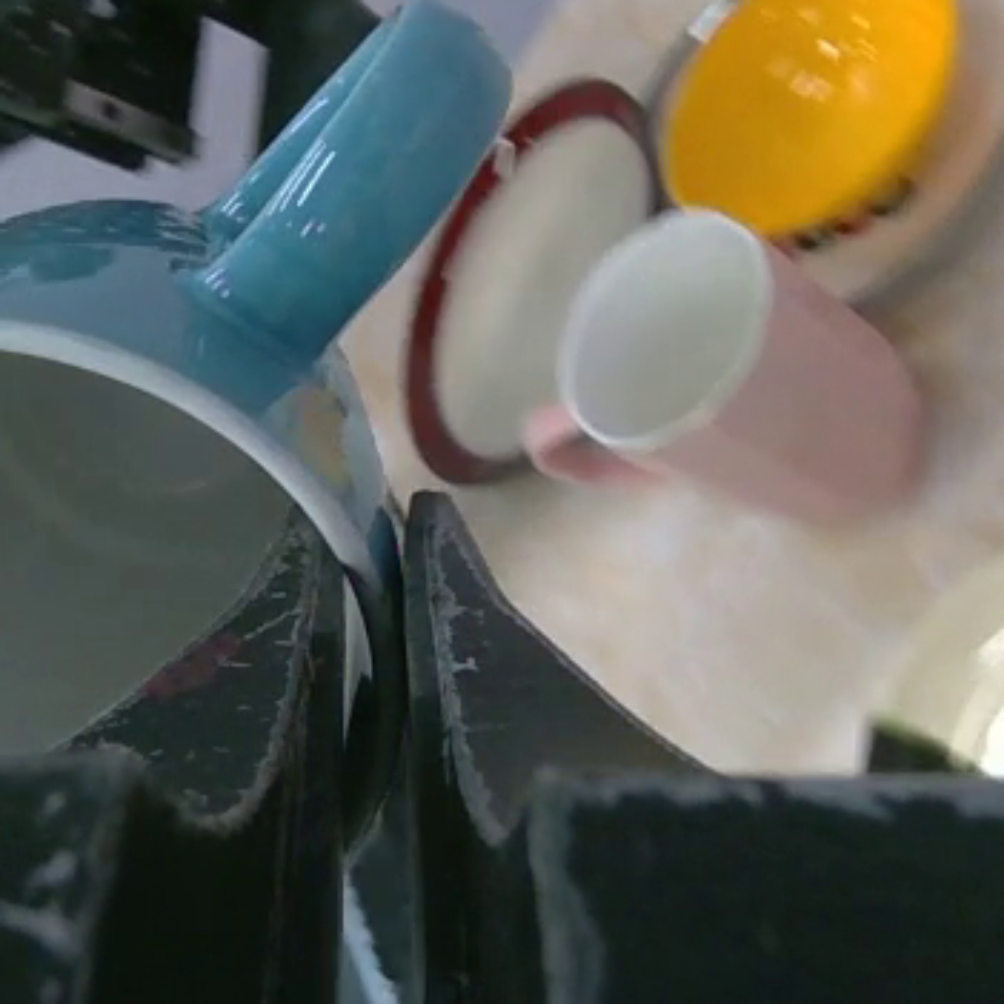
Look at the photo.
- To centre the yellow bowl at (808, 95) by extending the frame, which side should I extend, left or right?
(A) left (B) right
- B
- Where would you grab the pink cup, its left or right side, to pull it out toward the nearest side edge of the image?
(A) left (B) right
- B
